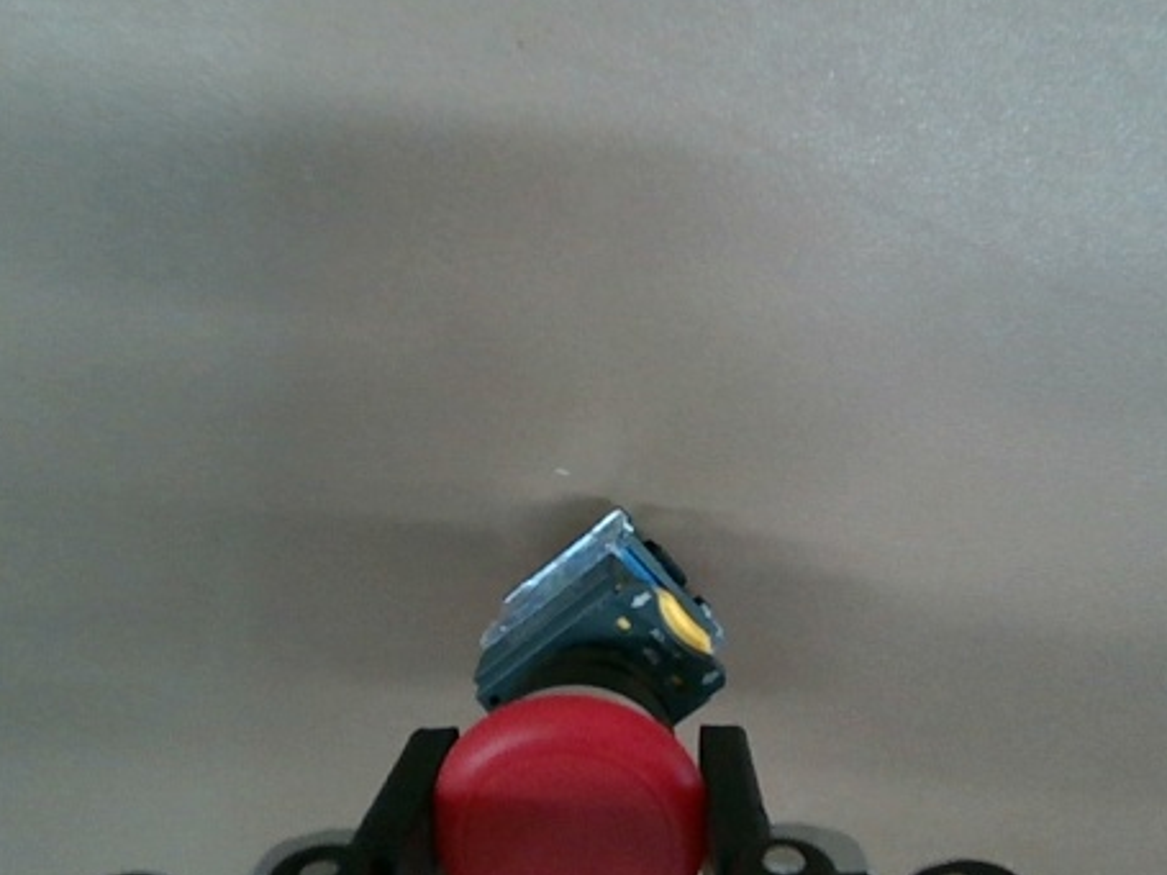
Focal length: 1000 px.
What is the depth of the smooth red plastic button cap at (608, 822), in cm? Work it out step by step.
Actual size ≈ 3.6 cm
Edge pixels: (437, 822), (704, 822)
Size in the image = 704 - 437 = 267 px
Distance = focal length × actual size / size in the image = 1000 × 3.6 / 267 = 13.5 cm
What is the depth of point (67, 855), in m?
0.232
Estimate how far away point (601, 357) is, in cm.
19.9
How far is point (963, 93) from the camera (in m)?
0.185
